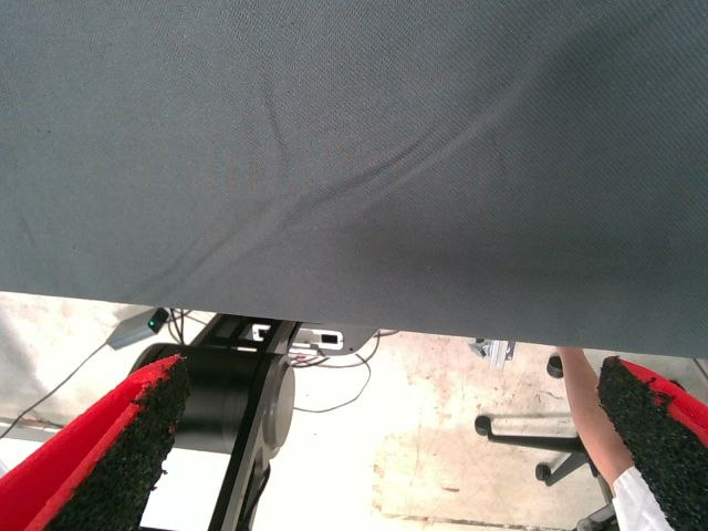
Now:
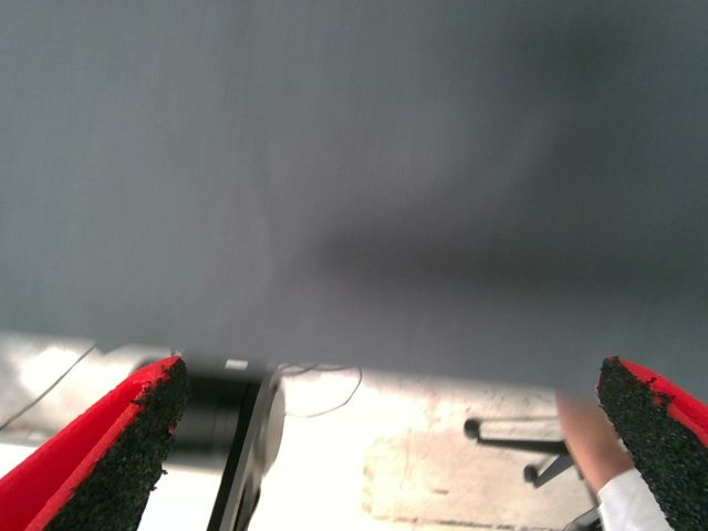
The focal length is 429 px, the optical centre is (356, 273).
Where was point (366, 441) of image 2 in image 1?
[376, 438]
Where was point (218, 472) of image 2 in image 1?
[227, 454]
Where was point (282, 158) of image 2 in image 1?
[289, 82]
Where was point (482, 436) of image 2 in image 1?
[494, 433]
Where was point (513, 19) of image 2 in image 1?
out of view
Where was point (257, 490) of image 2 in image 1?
[267, 467]
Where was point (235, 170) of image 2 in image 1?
[242, 97]
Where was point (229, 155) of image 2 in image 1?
[236, 80]
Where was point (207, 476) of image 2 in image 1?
[217, 454]
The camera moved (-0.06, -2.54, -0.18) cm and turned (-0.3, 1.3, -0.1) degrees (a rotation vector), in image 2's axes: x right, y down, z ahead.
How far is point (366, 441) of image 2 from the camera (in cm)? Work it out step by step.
Match in image 1: (376, 438)
Lens distortion: small
Corrected for the turn = (376, 438) rotated by (0.3, -1.3, 0.1) degrees = (366, 435)
Shift in y = 435 - 441 = -6 px, too small to triangulate
Depth by eye: about 169.0 cm
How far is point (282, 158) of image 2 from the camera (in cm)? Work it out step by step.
Match in image 1: (289, 82)
Lens distortion: small
Corrected for the turn = (289, 82) rotated by (0.3, -1.3, 0.1) degrees = (279, 78)
Shift in y = 78 - 158 = -80 px
Pixels from centre = 78 - 273 = -195 px
Depth = (focal length * move down - pixels from centre * move ahead) / shift = (429 * (-2.54) - (-195) * (-0.18)) / (-80) = (-1089.66 - 35.1) / (-80) = -1124.76 / (-80) = 14.1 cm
